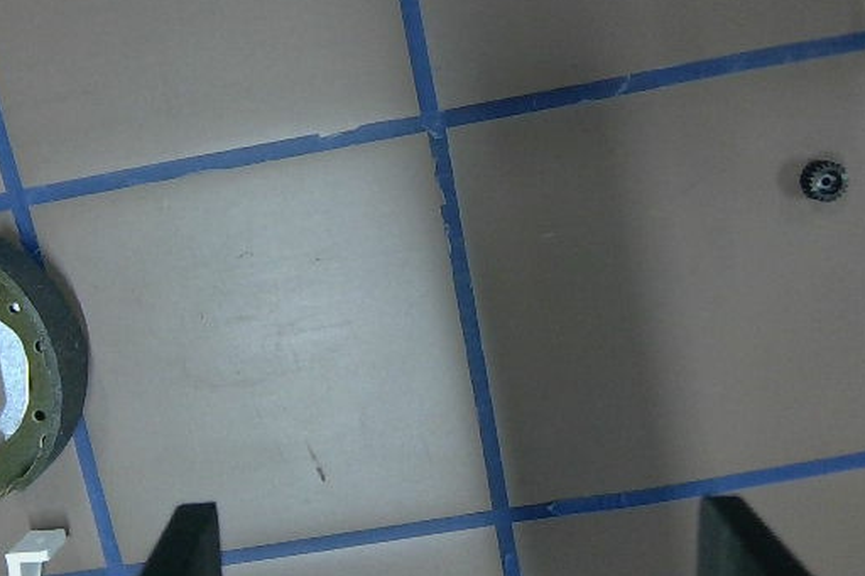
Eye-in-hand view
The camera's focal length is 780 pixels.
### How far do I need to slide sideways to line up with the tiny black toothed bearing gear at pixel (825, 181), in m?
right: 0.219 metres

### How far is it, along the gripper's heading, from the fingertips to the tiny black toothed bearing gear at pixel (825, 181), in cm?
27.2 centimetres

